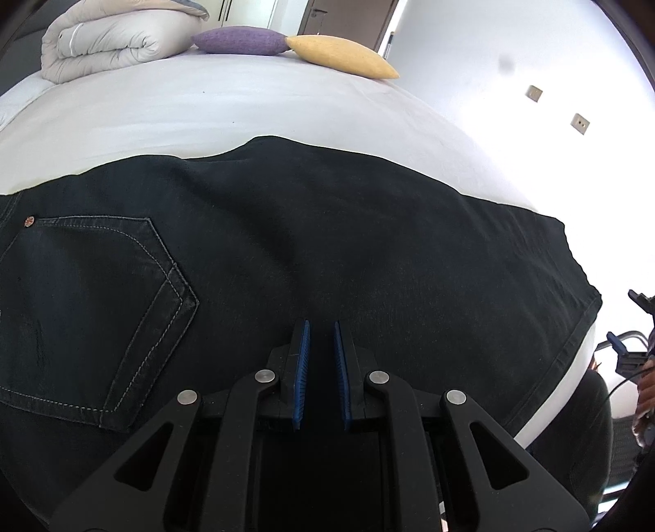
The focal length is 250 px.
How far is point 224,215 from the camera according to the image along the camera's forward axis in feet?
0.45

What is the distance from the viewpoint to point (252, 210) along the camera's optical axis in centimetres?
14.3

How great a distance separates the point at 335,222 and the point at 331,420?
0.11 metres

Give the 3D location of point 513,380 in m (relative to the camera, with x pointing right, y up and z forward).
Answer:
(0.129, -0.080, 0.120)

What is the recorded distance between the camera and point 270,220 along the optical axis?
0.463 feet

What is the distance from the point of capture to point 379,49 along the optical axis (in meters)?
2.14

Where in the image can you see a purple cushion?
(239,40)

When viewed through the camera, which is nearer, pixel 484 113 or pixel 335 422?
pixel 335 422

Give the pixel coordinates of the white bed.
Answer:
[204, 110]

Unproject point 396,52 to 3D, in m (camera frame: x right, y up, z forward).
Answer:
(0.826, 2.357, 2.010)

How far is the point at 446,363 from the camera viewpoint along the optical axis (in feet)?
0.39

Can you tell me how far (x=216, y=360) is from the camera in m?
0.10

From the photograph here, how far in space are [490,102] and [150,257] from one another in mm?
2021

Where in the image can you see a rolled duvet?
[106, 40]

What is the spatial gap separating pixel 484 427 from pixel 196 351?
112mm

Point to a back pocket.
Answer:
(94,302)

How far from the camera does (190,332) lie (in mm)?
100

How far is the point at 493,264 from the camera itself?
0.18 m

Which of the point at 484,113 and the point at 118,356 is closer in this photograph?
the point at 118,356

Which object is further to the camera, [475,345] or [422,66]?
[422,66]

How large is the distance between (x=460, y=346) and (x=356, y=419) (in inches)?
3.85

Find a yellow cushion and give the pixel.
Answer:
(339,55)
